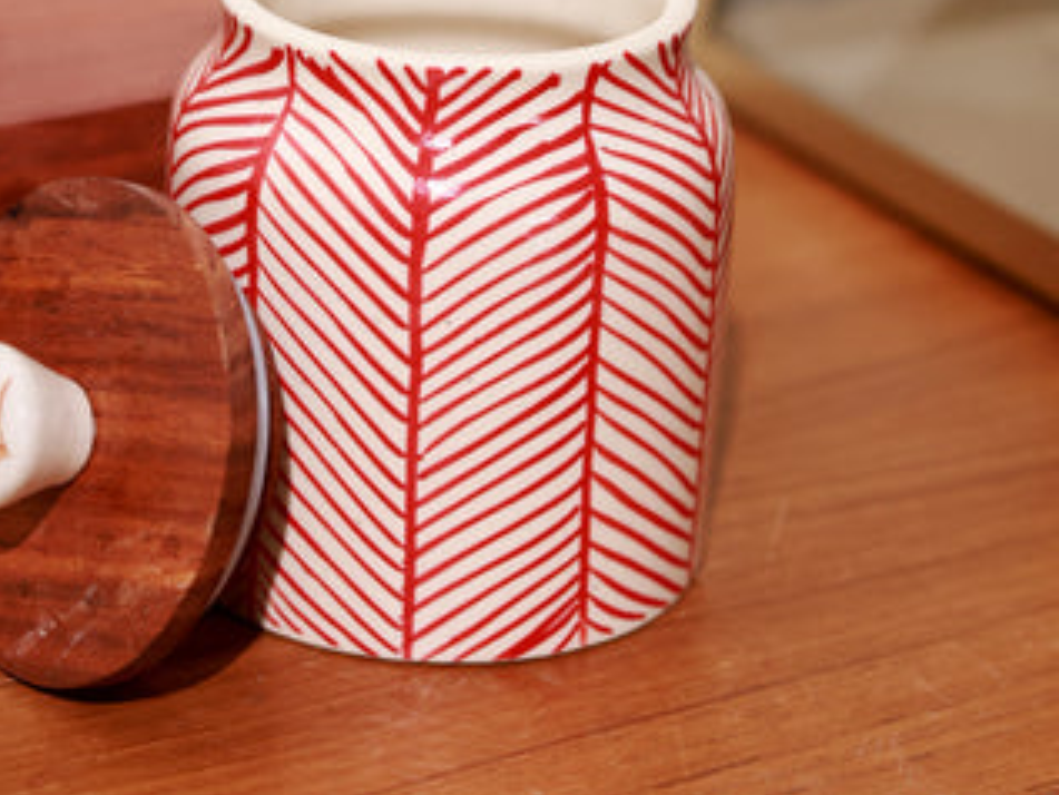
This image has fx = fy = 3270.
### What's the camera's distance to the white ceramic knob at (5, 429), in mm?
560 mm

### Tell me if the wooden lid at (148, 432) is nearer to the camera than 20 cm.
no

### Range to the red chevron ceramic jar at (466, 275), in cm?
56.7 cm

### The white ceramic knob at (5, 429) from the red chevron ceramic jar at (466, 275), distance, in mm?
84 mm

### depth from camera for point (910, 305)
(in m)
0.742 m

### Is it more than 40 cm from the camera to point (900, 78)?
yes

